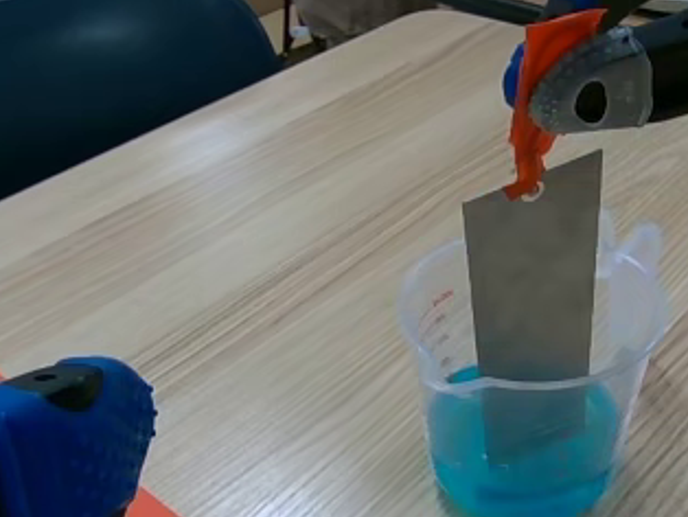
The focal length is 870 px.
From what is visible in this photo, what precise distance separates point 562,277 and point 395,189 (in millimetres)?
291

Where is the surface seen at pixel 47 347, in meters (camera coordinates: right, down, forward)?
(-0.151, 0.046, 0.453)

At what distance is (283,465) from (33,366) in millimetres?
154

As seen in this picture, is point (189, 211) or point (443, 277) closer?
point (443, 277)

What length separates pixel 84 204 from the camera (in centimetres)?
57.7

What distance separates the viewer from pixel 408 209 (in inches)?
20.88

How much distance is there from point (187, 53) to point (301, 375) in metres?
0.386

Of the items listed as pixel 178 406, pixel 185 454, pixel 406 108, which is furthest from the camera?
pixel 406 108

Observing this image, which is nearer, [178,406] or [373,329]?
[178,406]

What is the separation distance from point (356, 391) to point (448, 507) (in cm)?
8.2

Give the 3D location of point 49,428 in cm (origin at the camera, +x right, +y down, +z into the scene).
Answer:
(-3.0, 1.8, 9.1)

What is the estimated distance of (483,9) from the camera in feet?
2.749

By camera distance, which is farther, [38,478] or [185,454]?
[185,454]

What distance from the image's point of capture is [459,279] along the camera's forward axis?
33.8cm

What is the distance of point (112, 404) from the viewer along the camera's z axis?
10.2cm

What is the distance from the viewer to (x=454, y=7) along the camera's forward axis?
2.867 feet

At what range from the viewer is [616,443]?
314mm

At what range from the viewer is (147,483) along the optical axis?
1.199ft

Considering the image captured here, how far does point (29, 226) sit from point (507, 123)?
32.4 centimetres

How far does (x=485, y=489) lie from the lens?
314 millimetres

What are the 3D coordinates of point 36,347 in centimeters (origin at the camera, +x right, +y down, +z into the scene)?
(-15.7, 4.6, 45.4)

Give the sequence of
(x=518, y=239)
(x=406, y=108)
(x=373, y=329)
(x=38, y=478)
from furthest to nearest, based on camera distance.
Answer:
(x=406, y=108) > (x=373, y=329) > (x=518, y=239) > (x=38, y=478)

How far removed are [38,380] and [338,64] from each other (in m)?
0.661
